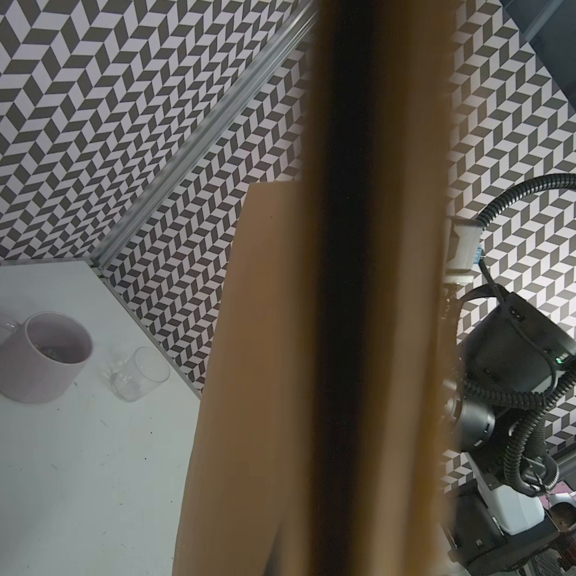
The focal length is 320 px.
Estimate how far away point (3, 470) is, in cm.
39.5
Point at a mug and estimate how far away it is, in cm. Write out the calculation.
Location: (32, 366)
Edges: (28, 317), (30, 402)
Size in pixels = √((30 - 28)² + (402 - 317)²) = 85 px
Actual size ≈ 11.4 cm
Distance = focal length · actual size / size in pixels = 320 · 11.4 / 85 = 42.9 cm
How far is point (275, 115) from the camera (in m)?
0.669
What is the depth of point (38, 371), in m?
0.436
